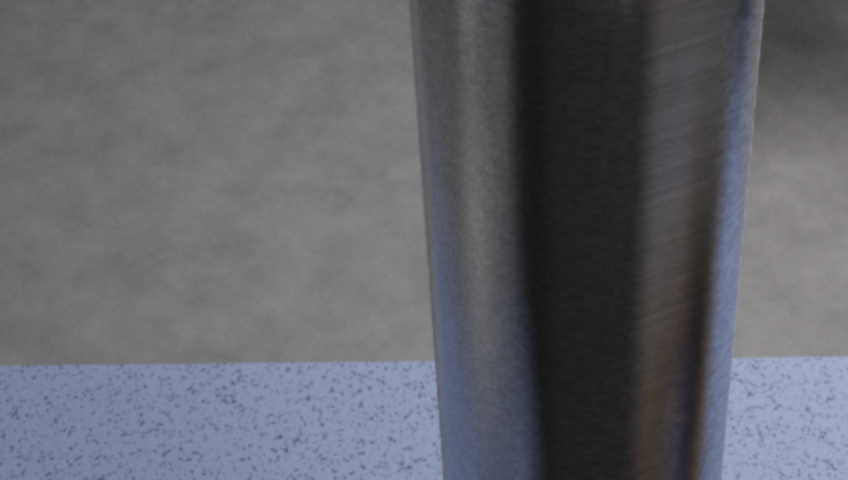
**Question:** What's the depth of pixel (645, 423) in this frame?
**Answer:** 0.31 metres

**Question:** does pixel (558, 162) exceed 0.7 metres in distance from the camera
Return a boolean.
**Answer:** false

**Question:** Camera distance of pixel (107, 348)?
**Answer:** 1.90 metres

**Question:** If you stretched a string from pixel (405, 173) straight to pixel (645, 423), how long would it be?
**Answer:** 1.84 metres

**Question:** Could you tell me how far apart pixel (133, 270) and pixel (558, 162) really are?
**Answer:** 1.78 metres

